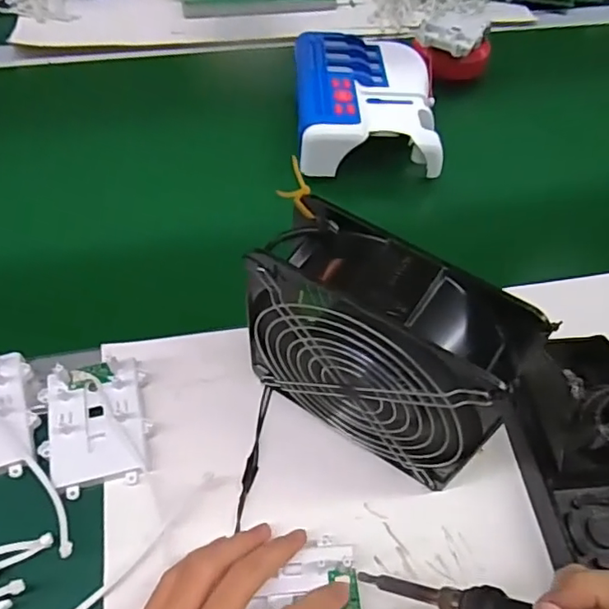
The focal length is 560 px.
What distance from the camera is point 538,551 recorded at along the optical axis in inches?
13.46

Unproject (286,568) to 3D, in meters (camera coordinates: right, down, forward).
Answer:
(-0.010, 0.152, 0.320)

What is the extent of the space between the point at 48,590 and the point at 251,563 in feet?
0.400

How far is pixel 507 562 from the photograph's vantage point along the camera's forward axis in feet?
1.109

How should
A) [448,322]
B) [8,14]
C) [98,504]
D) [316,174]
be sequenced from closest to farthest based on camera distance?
[448,322]
[98,504]
[316,174]
[8,14]

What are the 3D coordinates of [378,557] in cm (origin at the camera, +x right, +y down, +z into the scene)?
(4.5, 15.5, 34.0)

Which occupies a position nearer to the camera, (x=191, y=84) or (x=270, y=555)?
(x=270, y=555)

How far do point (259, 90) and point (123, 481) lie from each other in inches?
23.02

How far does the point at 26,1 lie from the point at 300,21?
1.118 feet

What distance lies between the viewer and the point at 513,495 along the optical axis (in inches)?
14.42

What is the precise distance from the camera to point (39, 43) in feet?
2.079

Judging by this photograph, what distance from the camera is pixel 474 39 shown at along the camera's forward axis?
592 millimetres

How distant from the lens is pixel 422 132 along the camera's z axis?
0.503m

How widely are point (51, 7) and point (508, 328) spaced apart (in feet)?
2.283

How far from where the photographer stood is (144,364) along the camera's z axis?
1.323ft

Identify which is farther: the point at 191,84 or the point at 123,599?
the point at 191,84

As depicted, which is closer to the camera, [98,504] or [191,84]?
[98,504]

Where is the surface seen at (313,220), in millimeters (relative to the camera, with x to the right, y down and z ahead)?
(5, -47, 313)

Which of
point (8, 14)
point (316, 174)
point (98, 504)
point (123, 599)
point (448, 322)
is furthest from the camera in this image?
point (8, 14)

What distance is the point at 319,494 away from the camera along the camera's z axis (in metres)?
0.365

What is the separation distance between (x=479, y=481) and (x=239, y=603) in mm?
179

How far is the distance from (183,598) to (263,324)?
5.88 inches

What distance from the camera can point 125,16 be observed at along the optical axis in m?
0.679
